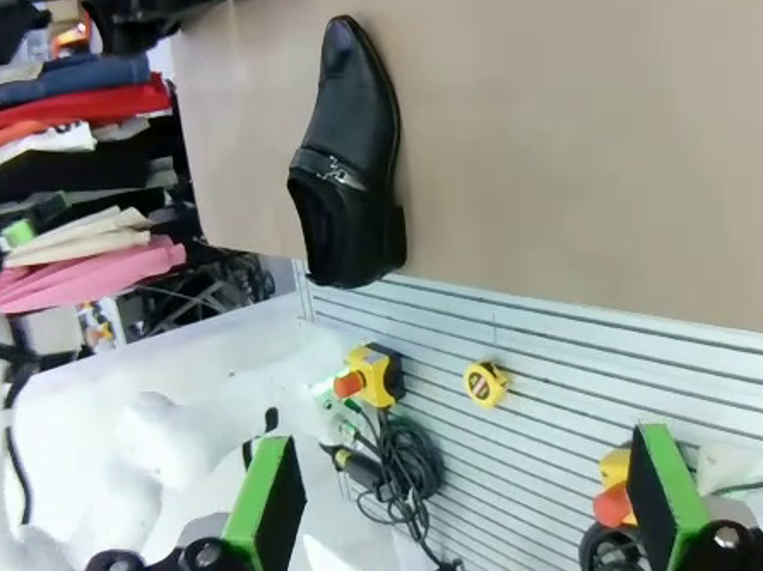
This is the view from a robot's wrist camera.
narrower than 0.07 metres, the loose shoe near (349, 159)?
No.
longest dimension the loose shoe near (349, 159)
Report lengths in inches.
Maybe 10.9 inches.
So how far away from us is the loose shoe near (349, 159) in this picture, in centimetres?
Roughly 58.3 centimetres.
